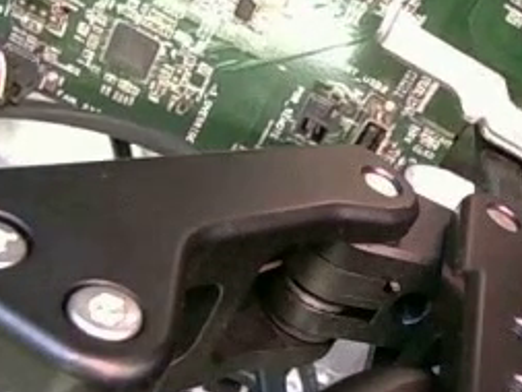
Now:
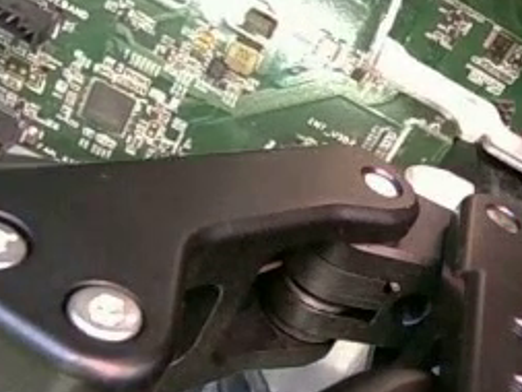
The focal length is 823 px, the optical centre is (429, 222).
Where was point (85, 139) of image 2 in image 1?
[107, 85]
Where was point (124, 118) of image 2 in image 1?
[148, 63]
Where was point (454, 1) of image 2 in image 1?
out of view
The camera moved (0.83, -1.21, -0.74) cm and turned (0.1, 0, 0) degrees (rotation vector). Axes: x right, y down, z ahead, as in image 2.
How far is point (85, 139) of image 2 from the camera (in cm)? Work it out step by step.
Same point in image 1: (107, 85)
Lens distortion: small
Corrected for the turn = (107, 85) rotated by (-0.1, 0, 0) degrees = (107, 86)
Shift in y = 86 - 139 = -53 px
Pixels from centre = 86 - 222 = -136 px
Depth = (focal length * move down - pixels from centre * move ahead) / shift = (823 * (-1.21) - (-136) * (-0.74)) / (-53) = (-995.83 - 100.64) / (-53) = -1096.47 / (-53) = 20.7 cm
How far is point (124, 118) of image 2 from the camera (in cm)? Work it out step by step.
Same point in image 1: (148, 63)
Lens distortion: small
Corrected for the turn = (148, 63) rotated by (-0.1, 0, 0) degrees = (148, 64)
Shift in y = 64 - 118 = -54 px
Pixels from centre = 64 - 222 = -158 px
Depth = (focal length * move down - pixels from centre * move ahead) / shift = (823 * (-1.21) - (-158) * (-0.74)) / (-54) = (-995.83 - 116.92) / (-54) = -1112.75 / (-54) = 20.6 cm
